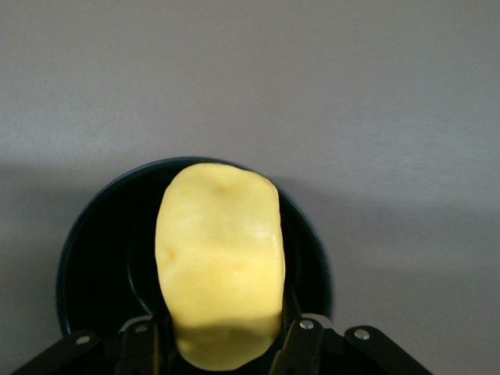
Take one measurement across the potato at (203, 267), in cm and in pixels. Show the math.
Physical size ~ 5.1 cm
Edge pixels: (158, 272), (284, 259)
Size in the image = sqrt((284 - 158)**2 + (272 - 259)**2) = 127 px
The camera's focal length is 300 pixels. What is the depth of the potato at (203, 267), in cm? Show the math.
Depth = focal length * physical size / size in the image = 300 * 5.1 / 127 = 12.0 cm
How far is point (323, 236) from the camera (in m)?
0.263
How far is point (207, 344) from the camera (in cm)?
12.4
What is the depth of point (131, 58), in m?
0.267
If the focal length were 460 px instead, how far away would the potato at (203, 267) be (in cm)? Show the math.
Depth = focal length * physical size / size in the image = 460 * 5.1 / 127 = 18.5 cm
